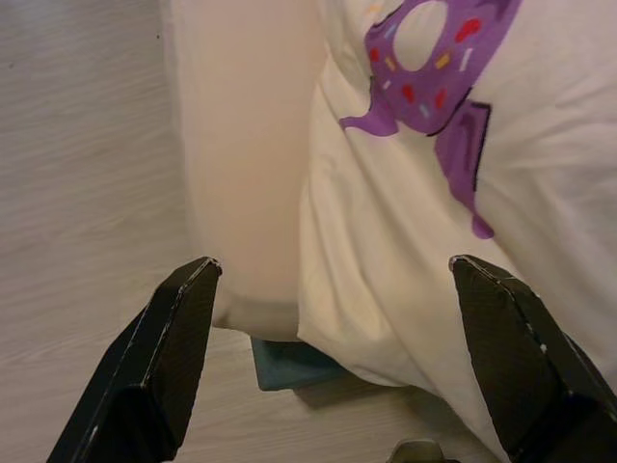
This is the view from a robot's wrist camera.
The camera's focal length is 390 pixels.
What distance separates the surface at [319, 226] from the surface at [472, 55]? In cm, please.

13.7 cm

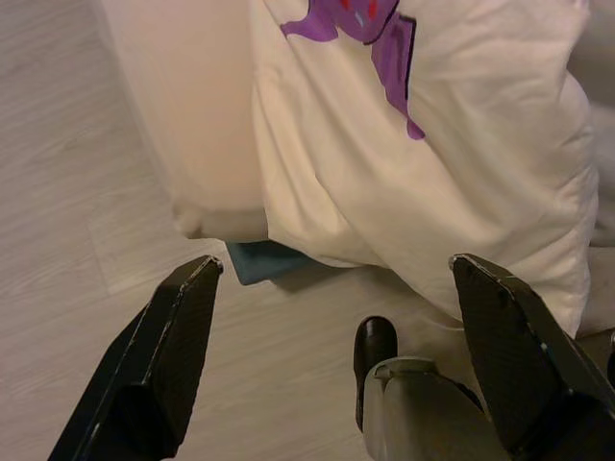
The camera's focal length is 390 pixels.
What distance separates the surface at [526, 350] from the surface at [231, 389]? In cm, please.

74.3 cm

